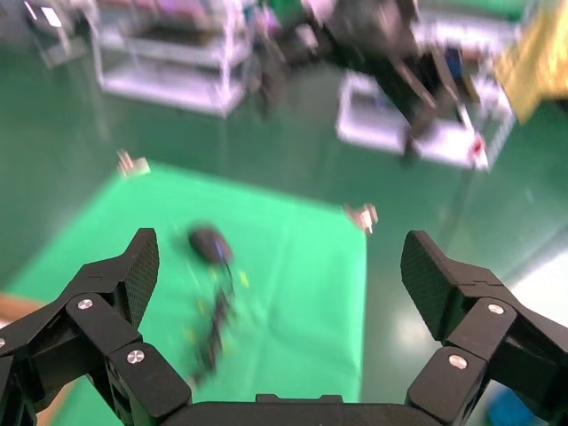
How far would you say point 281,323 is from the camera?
0.640 m

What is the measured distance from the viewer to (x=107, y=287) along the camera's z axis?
112mm

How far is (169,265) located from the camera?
2.285 feet

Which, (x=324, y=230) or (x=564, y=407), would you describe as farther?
(x=324, y=230)

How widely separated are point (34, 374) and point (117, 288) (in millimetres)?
31

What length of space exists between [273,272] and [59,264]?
1.247ft

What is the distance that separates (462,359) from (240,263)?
0.655m

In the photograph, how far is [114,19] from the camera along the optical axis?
3.052 meters

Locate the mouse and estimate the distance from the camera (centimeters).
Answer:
(209,244), 71.7 centimeters

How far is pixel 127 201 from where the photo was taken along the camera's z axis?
31.60 inches

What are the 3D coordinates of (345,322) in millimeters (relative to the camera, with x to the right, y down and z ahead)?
(104, 188, 665)

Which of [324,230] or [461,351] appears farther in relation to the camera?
[324,230]

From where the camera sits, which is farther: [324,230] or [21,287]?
[324,230]

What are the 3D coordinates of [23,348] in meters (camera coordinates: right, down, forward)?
(-0.062, 0.032, 0.088)

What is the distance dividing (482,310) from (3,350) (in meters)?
0.122

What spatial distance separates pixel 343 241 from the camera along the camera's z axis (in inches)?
32.19

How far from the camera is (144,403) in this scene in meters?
0.073

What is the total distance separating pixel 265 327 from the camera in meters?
0.628
